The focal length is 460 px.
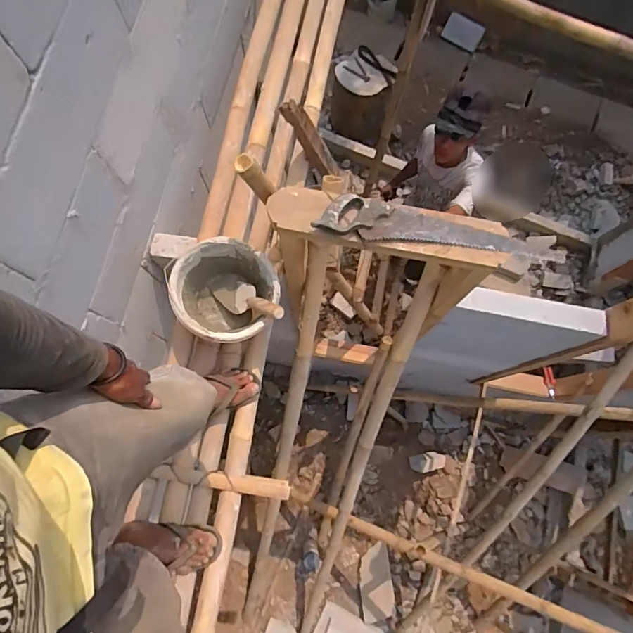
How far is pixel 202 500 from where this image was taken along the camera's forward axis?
119.4 centimetres

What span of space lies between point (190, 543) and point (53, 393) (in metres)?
0.791

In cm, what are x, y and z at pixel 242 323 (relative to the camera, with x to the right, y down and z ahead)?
(-19.9, 1.8, 123.0)

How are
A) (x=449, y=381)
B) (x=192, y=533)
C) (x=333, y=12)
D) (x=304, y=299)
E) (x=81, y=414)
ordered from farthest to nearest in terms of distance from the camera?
1. (x=449, y=381)
2. (x=333, y=12)
3. (x=304, y=299)
4. (x=192, y=533)
5. (x=81, y=414)

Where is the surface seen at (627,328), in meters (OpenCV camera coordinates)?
(0.897, 0.036, 1.323)

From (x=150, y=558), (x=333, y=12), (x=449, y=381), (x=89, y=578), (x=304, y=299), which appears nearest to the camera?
(x=89, y=578)

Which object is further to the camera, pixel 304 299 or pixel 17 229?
pixel 304 299

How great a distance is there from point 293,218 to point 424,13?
5.078 ft

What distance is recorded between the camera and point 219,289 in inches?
50.55

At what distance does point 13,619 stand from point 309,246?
3.574 ft

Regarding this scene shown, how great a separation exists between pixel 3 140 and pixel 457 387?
2558mm

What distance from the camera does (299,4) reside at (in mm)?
1638

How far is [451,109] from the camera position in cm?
184.1

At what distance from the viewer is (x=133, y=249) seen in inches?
51.22

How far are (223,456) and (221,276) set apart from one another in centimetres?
49.4

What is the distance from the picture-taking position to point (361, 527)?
97.90 inches

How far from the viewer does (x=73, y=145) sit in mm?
941

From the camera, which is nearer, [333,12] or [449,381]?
[333,12]

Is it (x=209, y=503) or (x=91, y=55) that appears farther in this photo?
(x=209, y=503)

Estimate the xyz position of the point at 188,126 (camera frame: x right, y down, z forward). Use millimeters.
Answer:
(-428, -635, 1529)

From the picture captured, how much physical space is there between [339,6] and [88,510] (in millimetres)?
1786

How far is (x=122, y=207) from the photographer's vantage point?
1196 millimetres

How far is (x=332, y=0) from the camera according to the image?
64.45 inches
